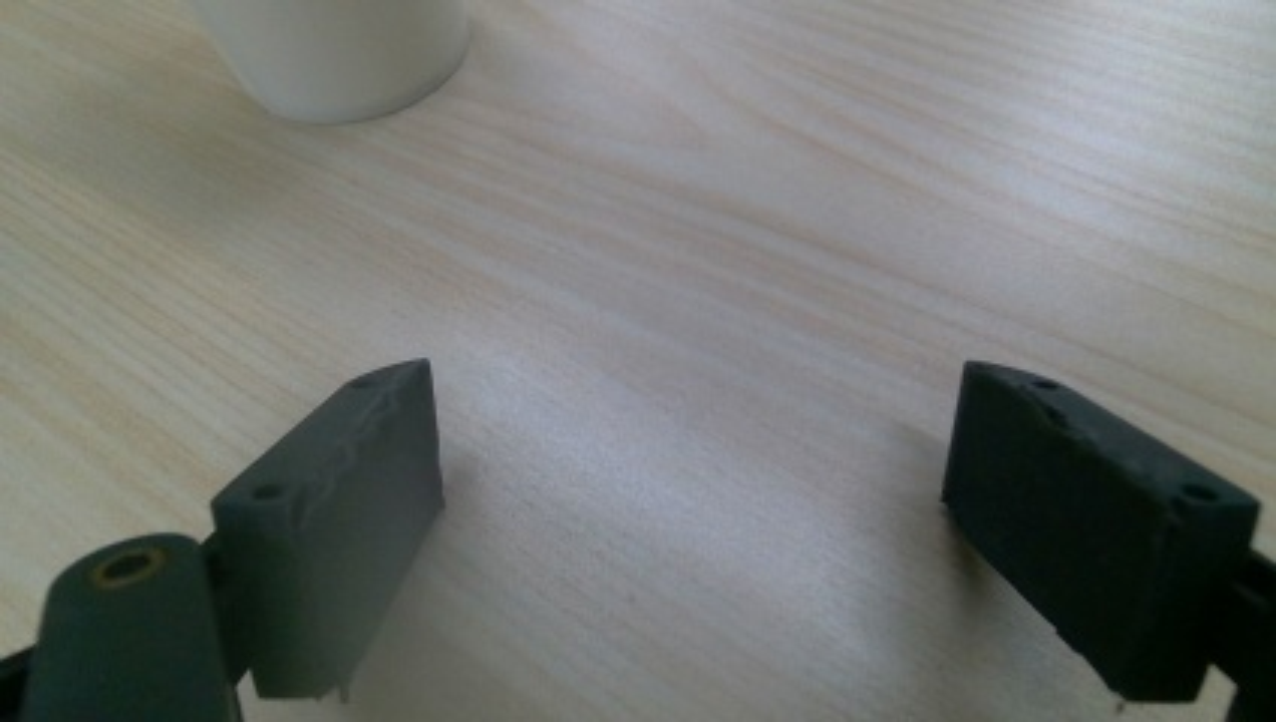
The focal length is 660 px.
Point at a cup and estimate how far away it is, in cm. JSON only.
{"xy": [335, 61], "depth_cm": 12.8}
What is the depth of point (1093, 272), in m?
0.13
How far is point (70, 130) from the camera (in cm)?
14.2
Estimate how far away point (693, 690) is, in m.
0.09
